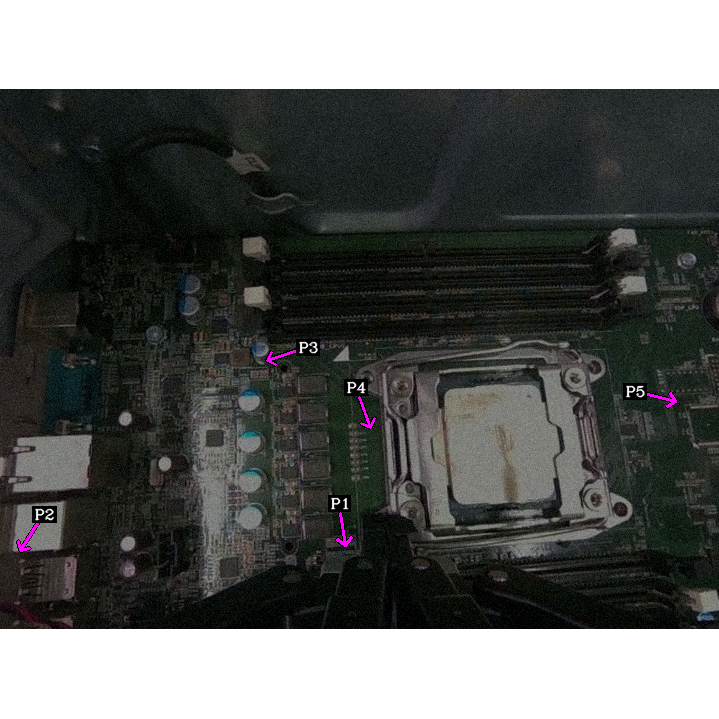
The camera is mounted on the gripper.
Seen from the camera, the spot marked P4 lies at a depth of seventeen centimetres.
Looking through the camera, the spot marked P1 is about sixteen centimetres away.
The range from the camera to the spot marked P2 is thirteen centimetres.
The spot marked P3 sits eighteen centimetres from the camera.
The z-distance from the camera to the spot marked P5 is eighteen centimetres.
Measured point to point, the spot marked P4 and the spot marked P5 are thirteen centimetres apart.
